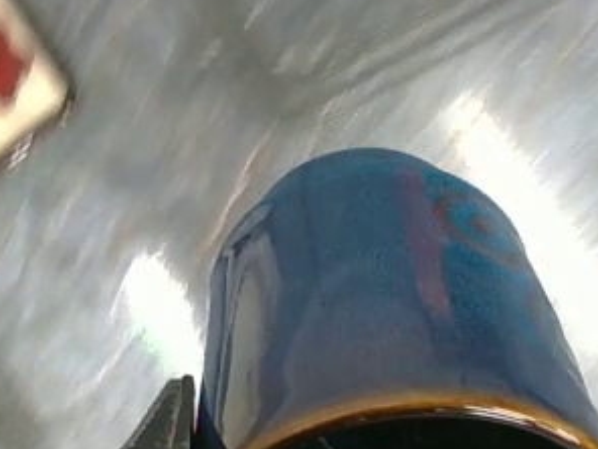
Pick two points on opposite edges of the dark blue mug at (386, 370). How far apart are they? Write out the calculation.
Physical size ≈ 5.7 cm
Opposite edges: (199, 414), (561, 330)
Size in the image = sqrt((561 - 199)^2 + (414 - 330)^2) = 372 px
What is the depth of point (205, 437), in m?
0.12
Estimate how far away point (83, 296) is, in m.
0.35
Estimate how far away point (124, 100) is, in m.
0.34
